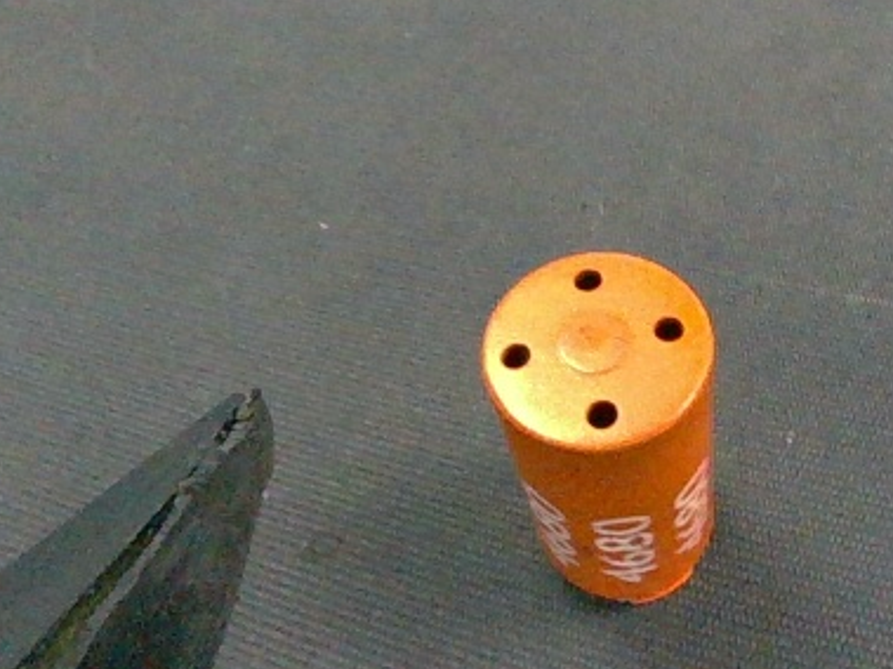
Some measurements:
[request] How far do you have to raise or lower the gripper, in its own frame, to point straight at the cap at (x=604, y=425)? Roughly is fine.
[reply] down: 2in
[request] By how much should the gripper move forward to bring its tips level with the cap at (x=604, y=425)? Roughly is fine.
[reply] 2in
